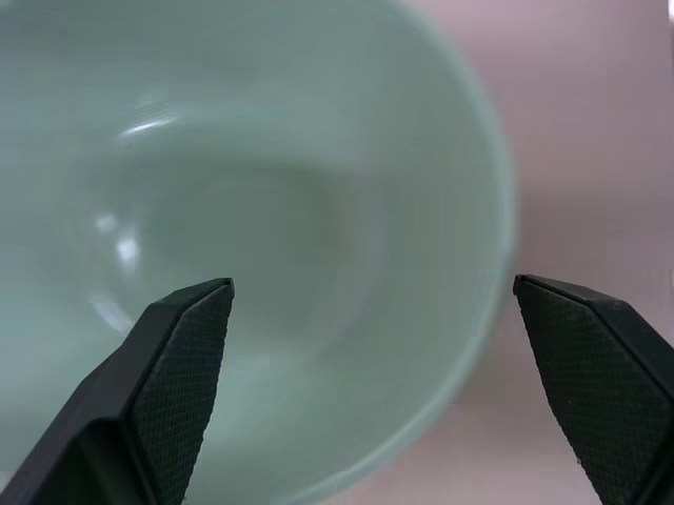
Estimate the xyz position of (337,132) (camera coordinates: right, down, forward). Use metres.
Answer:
(0.000, -0.042, 0.144)

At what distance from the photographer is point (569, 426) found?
0.08 meters

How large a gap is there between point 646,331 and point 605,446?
0.81 inches

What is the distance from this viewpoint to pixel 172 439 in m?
0.07

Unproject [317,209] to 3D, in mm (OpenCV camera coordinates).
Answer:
(-7, -15, 141)

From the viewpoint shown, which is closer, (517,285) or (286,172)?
(517,285)

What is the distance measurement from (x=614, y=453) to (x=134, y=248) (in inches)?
5.41

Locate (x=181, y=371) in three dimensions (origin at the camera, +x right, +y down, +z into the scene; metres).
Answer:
(-0.026, 0.020, 0.071)

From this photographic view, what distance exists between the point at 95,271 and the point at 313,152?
0.271ft

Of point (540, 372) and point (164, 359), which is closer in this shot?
point (164, 359)

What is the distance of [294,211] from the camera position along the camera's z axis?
0.461 feet

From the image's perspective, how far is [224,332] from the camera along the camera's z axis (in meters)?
0.10

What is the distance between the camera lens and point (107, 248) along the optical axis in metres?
0.14

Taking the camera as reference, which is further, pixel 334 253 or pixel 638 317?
pixel 334 253

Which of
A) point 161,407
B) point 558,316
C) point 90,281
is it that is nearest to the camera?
point 161,407

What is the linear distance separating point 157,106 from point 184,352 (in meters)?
0.10

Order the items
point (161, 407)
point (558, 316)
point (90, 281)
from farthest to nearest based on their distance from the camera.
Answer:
point (90, 281) → point (558, 316) → point (161, 407)

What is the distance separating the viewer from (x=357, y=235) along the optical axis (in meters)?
0.14

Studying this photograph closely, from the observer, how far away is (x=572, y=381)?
0.08 m

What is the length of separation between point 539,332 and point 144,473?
81 millimetres

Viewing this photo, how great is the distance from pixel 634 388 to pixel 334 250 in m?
0.09

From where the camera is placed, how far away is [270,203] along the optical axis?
14.0 centimetres

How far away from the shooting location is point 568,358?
8.0 centimetres
